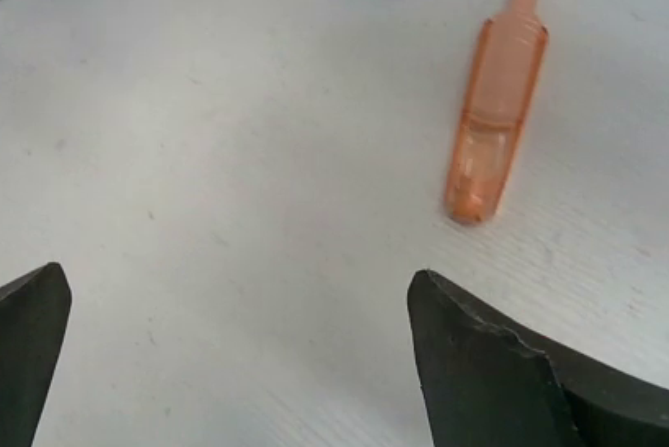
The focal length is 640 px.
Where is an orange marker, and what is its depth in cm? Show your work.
Location: (496, 115)
Edge pixels: (468, 78), (531, 95)
Size in the image = √((531 - 468)² + (95 - 78)²) = 65 px
Physical size ≈ 2.5 cm
Depth = focal length · physical size / size in the image = 640 · 2.5 / 65 = 24.6 cm
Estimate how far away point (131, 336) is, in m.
0.295
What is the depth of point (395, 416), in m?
0.254
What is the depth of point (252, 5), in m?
0.309
